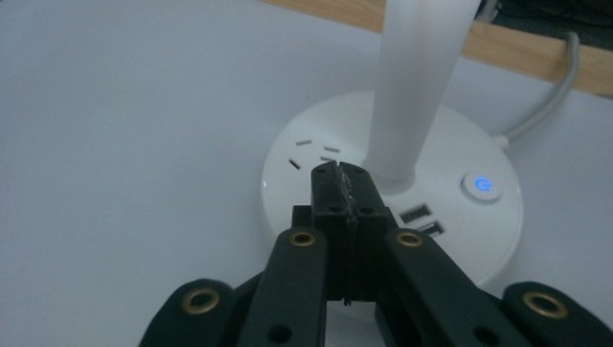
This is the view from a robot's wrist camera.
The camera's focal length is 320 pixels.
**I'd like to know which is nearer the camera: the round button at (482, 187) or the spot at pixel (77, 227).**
round button at (482, 187)

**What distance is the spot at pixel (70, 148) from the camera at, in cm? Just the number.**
19.6

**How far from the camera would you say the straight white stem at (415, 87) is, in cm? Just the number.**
9.2

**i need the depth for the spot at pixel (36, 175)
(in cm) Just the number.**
18.4

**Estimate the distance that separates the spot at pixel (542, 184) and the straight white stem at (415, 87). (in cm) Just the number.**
12.7

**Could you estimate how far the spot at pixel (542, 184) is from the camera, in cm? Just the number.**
16.9

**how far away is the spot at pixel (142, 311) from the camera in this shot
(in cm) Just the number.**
13.8

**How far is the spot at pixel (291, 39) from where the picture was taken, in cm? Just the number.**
25.8

